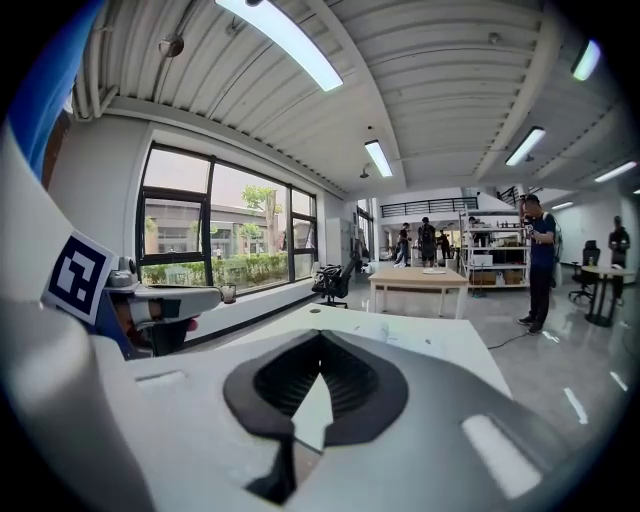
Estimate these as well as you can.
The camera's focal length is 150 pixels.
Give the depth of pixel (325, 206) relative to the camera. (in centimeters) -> About 382.4 centimeters.
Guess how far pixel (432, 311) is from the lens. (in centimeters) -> About 207.7 centimeters.
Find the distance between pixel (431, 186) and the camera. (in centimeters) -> About 335.6 centimeters.
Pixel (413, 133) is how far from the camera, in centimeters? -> About 179.9 centimeters.
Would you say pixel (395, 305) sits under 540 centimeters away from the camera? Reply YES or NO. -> YES.
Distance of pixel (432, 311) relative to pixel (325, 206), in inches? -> About 129.8 inches.
